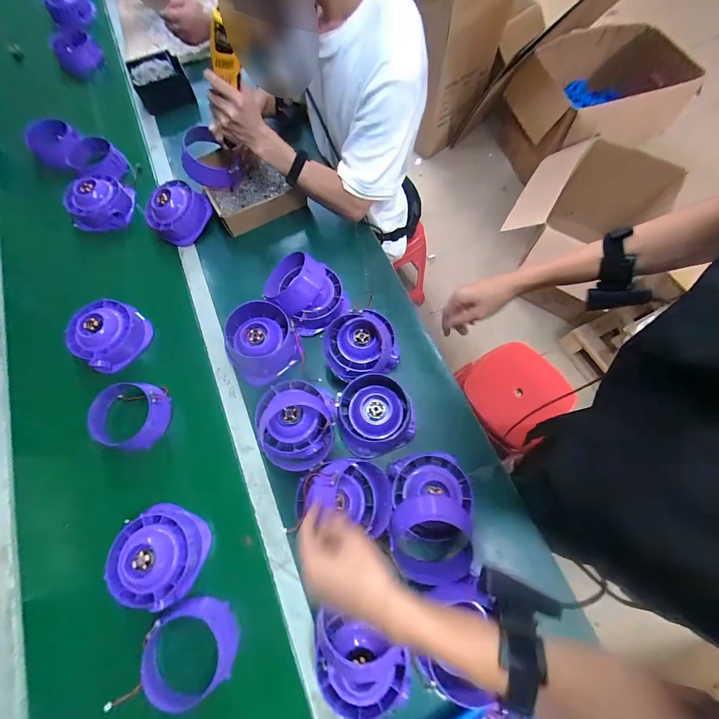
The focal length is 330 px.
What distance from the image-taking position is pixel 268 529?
1.830 ft

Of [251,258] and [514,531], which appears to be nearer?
[514,531]

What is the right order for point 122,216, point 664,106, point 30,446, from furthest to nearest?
1. point 664,106
2. point 122,216
3. point 30,446

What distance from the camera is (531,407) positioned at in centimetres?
92.5

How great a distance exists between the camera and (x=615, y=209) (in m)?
1.298

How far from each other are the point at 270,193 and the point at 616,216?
136.2cm

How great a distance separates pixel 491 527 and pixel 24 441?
90.2 centimetres

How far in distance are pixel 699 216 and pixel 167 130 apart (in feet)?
3.832

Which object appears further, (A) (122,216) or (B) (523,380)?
(B) (523,380)

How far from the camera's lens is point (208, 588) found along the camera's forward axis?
0.791 m

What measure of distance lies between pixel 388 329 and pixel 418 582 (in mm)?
422

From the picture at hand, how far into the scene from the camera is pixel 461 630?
0.291 metres

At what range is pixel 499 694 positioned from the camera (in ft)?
0.868

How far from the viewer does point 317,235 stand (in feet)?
2.748

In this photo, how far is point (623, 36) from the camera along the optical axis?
1365 millimetres

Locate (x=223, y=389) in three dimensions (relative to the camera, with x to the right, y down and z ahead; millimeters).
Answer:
(-270, 60, 651)

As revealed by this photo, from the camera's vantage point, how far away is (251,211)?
73.5cm

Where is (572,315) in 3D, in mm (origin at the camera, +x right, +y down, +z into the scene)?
(934, -192, 1438)

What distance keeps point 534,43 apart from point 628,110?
1.468ft

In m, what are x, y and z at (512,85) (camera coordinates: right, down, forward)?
(0.632, -1.131, 1.352)

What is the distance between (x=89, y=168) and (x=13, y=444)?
654 millimetres

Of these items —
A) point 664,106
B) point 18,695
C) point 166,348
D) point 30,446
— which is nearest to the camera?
point 18,695
